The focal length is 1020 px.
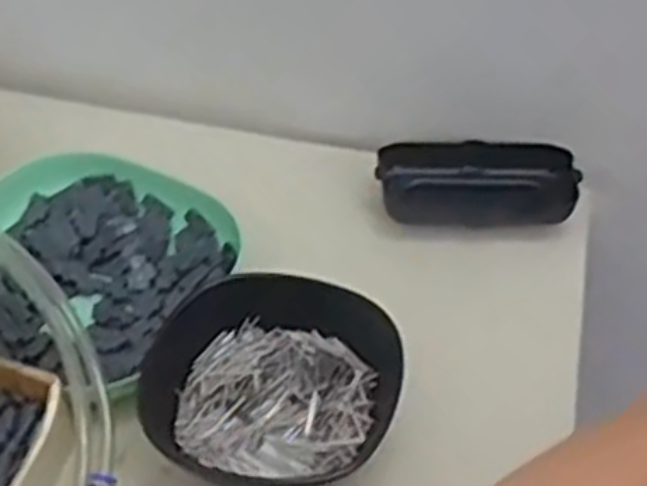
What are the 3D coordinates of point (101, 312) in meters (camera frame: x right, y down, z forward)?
(-0.109, 0.034, 0.511)

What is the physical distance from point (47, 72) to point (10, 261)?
30.4 cm

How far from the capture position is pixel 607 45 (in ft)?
1.378

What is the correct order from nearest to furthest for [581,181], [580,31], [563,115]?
[580,31], [563,115], [581,181]

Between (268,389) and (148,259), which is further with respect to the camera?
(148,259)

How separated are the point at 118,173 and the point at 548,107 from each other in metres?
0.228

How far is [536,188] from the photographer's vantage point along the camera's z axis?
0.569m

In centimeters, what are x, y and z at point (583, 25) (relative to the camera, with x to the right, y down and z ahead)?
(10.9, -9.1, 42.6)

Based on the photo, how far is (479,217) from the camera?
564mm

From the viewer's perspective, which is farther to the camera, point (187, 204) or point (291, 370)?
point (187, 204)

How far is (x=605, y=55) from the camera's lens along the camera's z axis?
0.427m

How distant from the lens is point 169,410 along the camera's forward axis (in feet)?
1.464

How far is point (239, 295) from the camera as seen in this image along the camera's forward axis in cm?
48.3

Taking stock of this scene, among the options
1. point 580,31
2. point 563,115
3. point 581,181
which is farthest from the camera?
point 581,181

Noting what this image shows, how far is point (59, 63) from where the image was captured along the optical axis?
2.372 feet

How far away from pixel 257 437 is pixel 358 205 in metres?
0.169

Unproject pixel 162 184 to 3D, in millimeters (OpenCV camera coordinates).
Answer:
(-85, -31, 549)

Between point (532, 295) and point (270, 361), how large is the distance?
14.7 cm

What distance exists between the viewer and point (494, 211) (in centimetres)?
56.8

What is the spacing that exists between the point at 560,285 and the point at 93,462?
0.251 meters

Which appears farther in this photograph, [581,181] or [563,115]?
[581,181]

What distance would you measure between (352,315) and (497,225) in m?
0.130

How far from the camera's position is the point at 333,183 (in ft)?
1.867
